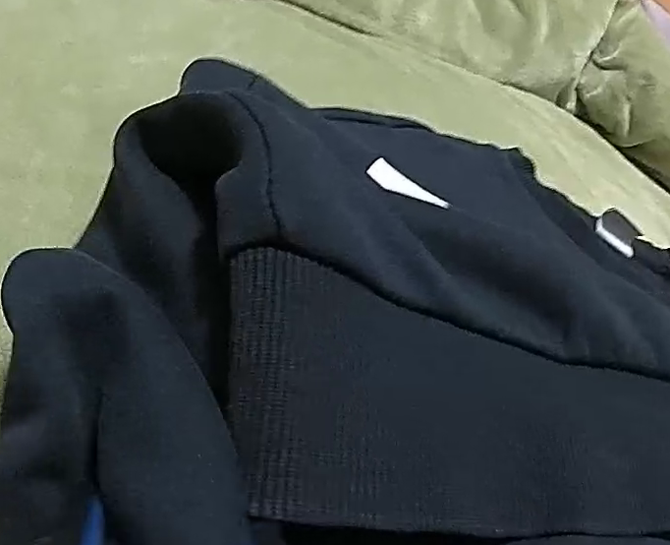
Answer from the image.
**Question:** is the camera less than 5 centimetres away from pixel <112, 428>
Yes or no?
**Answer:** No

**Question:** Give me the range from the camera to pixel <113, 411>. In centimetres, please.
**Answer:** I'd estimate 10.9 centimetres.

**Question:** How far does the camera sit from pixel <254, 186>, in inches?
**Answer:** The camera is 5.8 inches from pixel <254, 186>.

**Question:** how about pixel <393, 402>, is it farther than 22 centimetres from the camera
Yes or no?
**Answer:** No

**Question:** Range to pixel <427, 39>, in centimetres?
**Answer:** Its depth is about 53.6 centimetres.

